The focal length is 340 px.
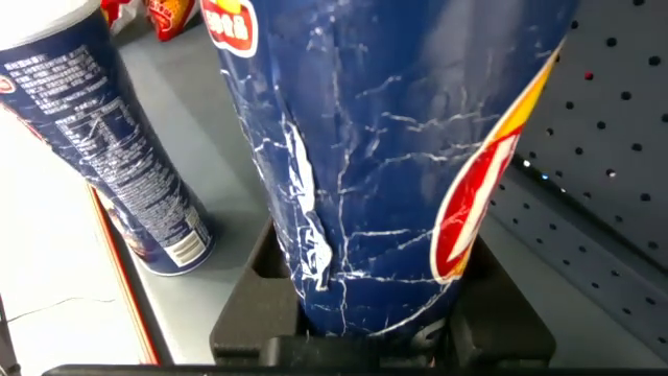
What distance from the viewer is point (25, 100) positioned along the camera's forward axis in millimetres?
149

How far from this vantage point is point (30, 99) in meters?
0.149

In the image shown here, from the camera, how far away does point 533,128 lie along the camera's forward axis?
0.274 metres

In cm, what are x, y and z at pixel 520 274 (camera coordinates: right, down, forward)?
(16.1, 7.6, 29.1)

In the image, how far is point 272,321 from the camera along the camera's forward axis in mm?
74

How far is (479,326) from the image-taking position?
7.2 centimetres

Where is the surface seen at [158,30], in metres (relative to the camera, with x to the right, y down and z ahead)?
(-0.251, -0.224, 0.494)

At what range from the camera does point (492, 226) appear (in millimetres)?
320

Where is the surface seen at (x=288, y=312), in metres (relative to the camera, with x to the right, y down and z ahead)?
(-0.010, 0.028, 0.075)

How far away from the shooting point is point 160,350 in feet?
0.828

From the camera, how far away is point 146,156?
0.669ft

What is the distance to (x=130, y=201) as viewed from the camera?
0.212m
